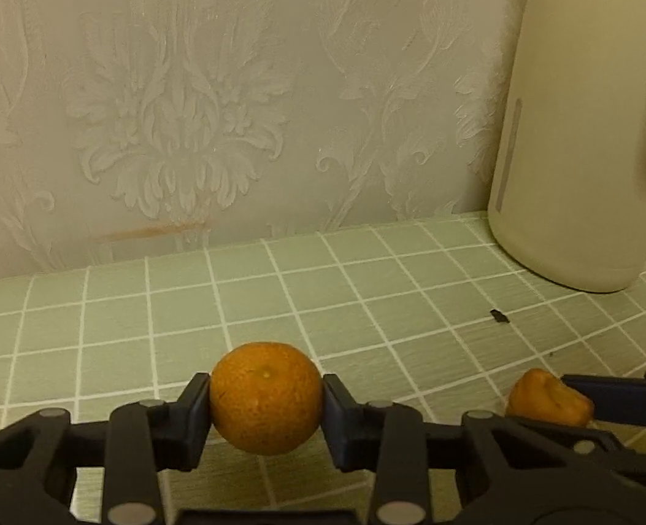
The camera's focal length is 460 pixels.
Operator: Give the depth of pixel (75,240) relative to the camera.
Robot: 10.7in from the camera.
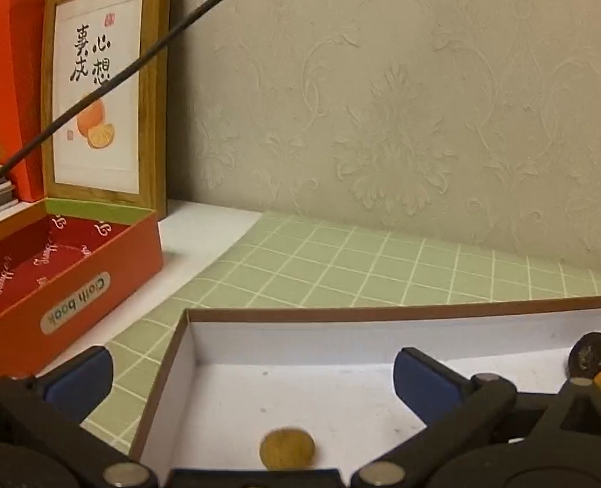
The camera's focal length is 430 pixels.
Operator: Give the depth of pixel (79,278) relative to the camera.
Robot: 11.7in from the camera.
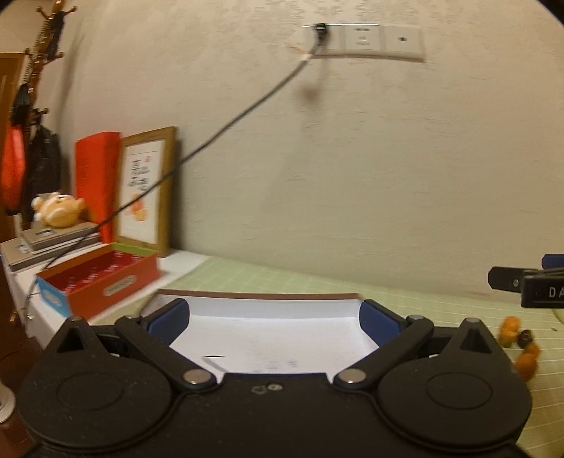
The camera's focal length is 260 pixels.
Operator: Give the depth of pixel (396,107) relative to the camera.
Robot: 17.4in from the camera.
